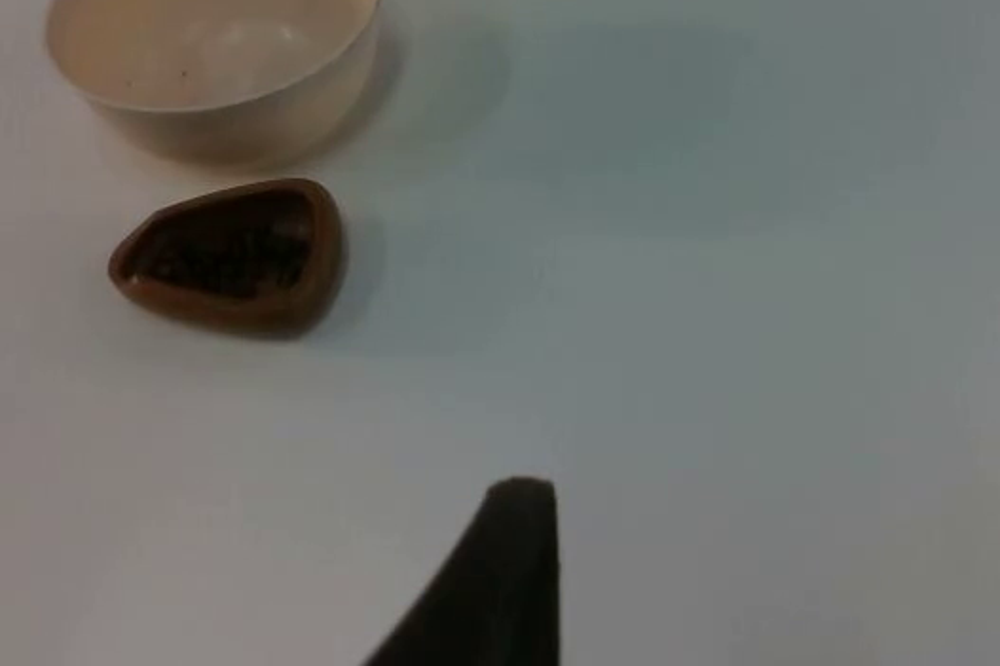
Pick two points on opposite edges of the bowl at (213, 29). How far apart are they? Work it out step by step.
Actual size ≈ 14.4 cm
Edge pixels: (46, 33), (376, 33)
Size in pixels = 376 − 46 = 330 px
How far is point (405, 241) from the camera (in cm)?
51.0
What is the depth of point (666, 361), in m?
0.464
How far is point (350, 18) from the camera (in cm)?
56.1
